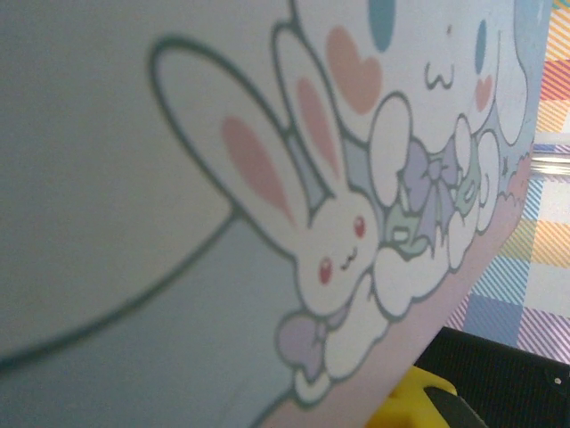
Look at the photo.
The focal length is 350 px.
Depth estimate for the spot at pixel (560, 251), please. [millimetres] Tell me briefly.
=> From the lens, the spot at pixel (560, 251) is about 649 mm away.
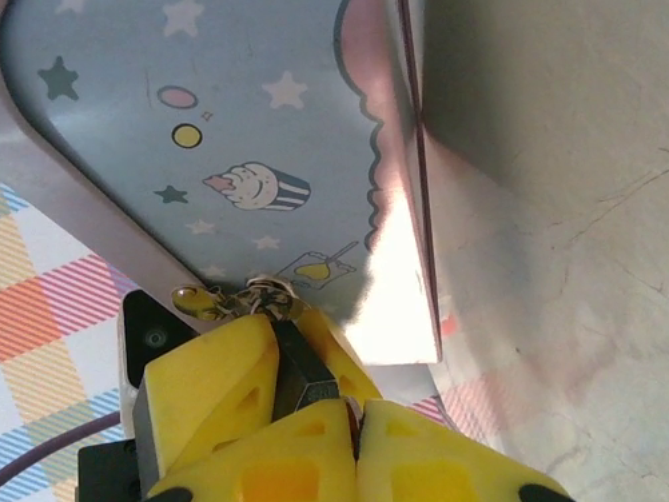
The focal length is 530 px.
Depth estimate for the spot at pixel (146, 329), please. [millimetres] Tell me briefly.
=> From the lens, the spot at pixel (146, 329) is about 209 mm away.
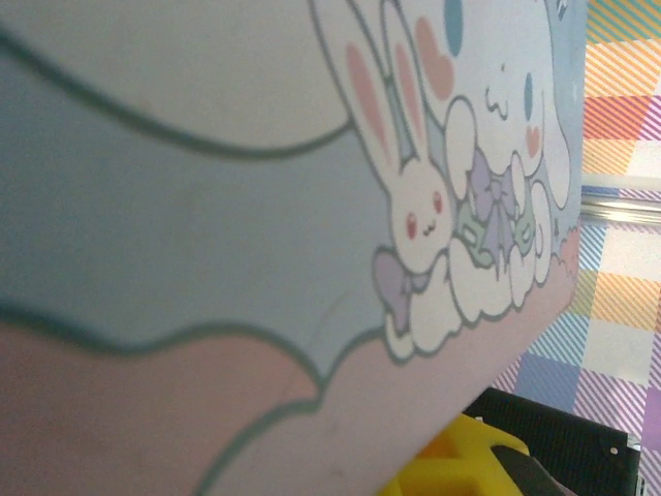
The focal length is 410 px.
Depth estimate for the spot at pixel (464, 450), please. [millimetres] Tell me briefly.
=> From the lens, the spot at pixel (464, 450) is about 61 mm away.
